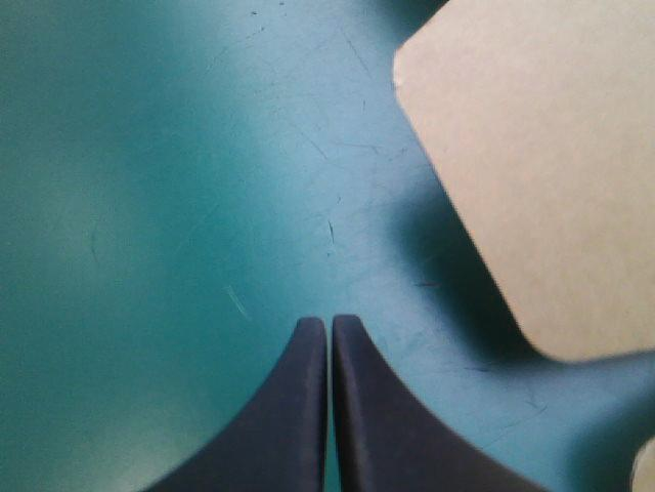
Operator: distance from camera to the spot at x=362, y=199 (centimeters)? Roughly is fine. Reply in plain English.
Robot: The range from the camera to the spot at x=362, y=199 is 24 cm.
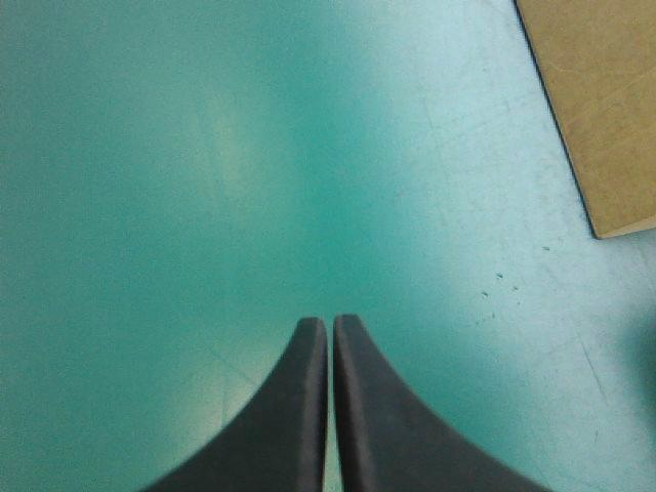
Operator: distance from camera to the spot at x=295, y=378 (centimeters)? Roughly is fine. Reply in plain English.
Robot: The range from the camera to the spot at x=295, y=378 is 9 cm.
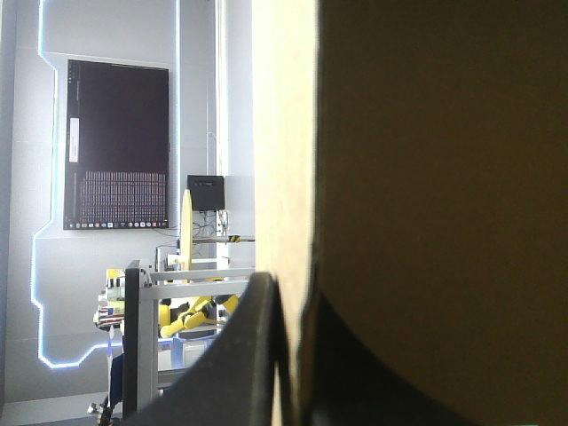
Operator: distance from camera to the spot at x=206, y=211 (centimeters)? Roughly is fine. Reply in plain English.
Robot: The range from the camera to the spot at x=206, y=211 is 383 cm.
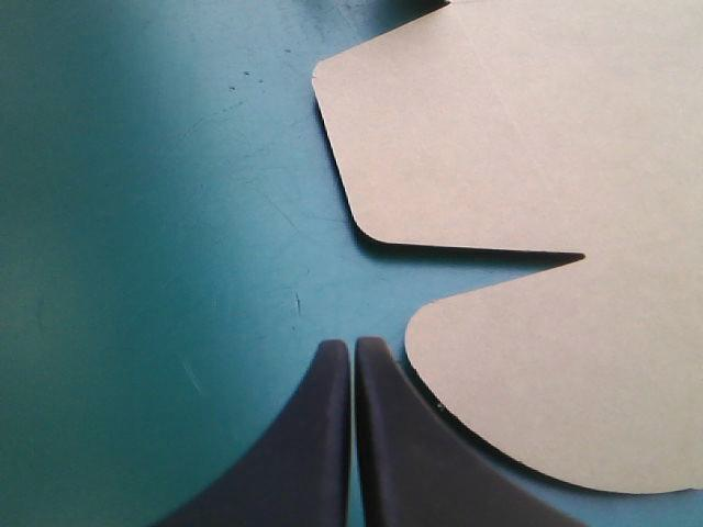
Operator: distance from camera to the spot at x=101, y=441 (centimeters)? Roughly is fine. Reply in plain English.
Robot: The range from the camera to the spot at x=101, y=441 is 22 cm.
